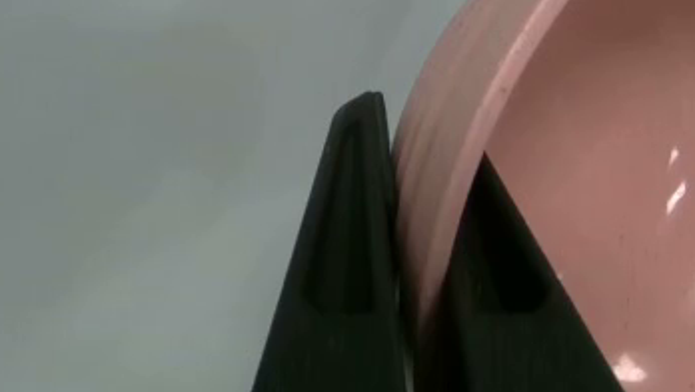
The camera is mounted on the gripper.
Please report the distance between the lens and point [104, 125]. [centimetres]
20.4 centimetres
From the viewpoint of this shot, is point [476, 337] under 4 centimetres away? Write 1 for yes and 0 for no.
0
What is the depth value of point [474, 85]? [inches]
3.2 inches
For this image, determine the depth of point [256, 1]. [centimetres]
21.9 centimetres
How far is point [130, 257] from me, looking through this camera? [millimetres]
251 millimetres
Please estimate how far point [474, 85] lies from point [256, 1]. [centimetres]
15.5 centimetres
